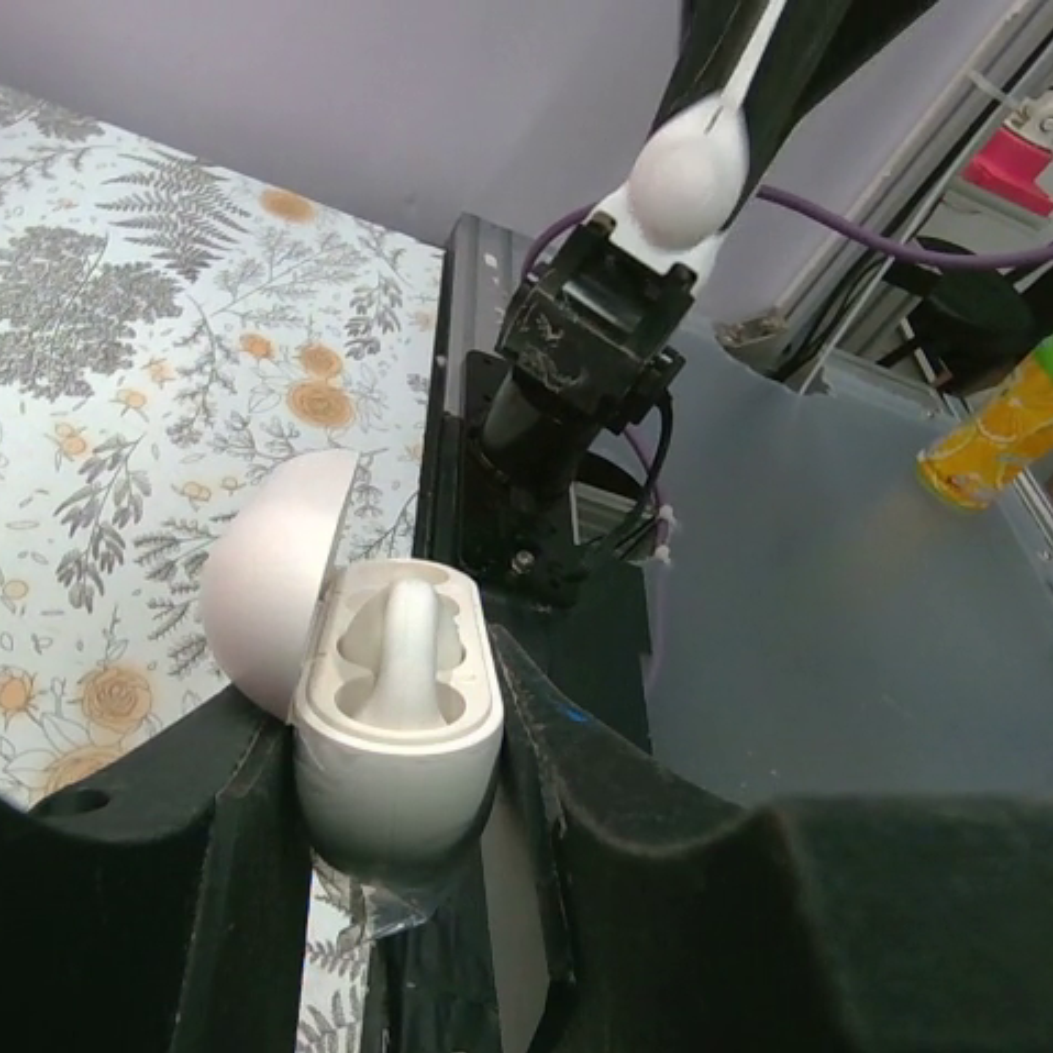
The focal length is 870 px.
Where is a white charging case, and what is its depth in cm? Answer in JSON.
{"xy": [368, 654], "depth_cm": 10.5}
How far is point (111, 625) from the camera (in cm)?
36.0
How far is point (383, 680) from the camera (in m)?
0.10
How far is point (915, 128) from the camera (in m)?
0.62
